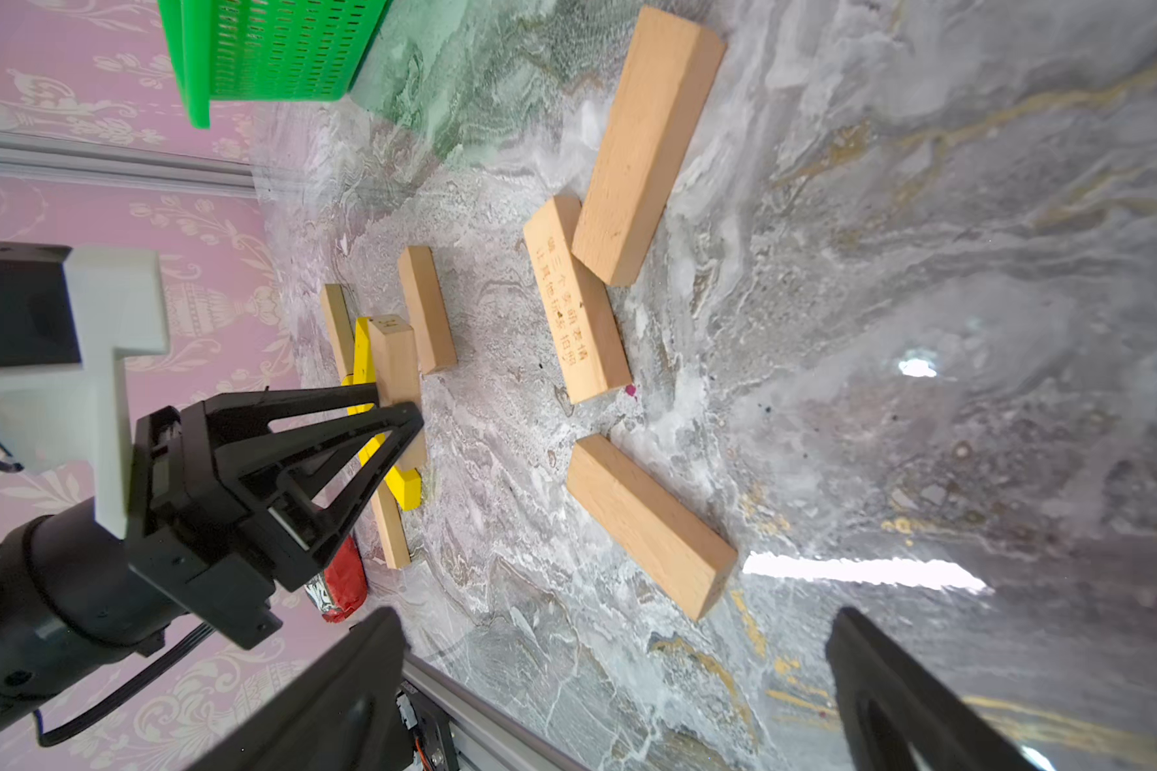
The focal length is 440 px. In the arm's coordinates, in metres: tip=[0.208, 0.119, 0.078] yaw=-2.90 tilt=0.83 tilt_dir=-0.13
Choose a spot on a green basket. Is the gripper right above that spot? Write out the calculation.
Green basket: pixel (251, 50)
Going straight down, the gripper lands at: (767, 521)
Offset right in the image ~ -0.298 m
Offset up in the image ~ 0.197 m
Image right, in the arm's axes = (cos(yaw), sin(yaw)) = (cos(-2.90), sin(-2.90)) = (-0.971, -0.239)
Image up, in the arm's axes = (-sin(yaw), cos(yaw)) = (0.239, -0.971)
Move = offset right * image right + offset up * image up = -0.298 * (-0.971, -0.239) + 0.197 * (0.239, -0.971) = (0.336, -0.120) m
New position = tip + move = (0.208, 0.119) + (0.336, -0.120) = (0.544, -0.001) m
Length of the move = sqrt(0.336**2 + (-0.120)**2) = 0.357 m
Lined up (within 0.02 m)? 0.357 >= 0.02, so no
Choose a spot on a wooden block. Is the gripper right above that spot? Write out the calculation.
Wooden block: pixel (677, 50)
Going straight down, the gripper lands at: (767, 521)
Offset right in the image ~ -0.027 m
Offset up in the image ~ 0.130 m
Image right, in the arm's axes = (cos(yaw), sin(yaw)) = (cos(-2.90), sin(-2.90)) = (-0.971, -0.239)
Image up, in the arm's axes = (-sin(yaw), cos(yaw)) = (0.239, -0.971)
Move = offset right * image right + offset up * image up = -0.027 * (-0.971, -0.239) + 0.130 * (0.239, -0.971) = (0.057, -0.120) m
New position = tip + move = (0.208, 0.119) + (0.057, -0.120) = (0.265, -0.001) m
Length of the move = sqrt(0.057**2 + (-0.120)**2) = 0.133 m
Lined up (within 0.02 m)? 0.133 >= 0.02, so no
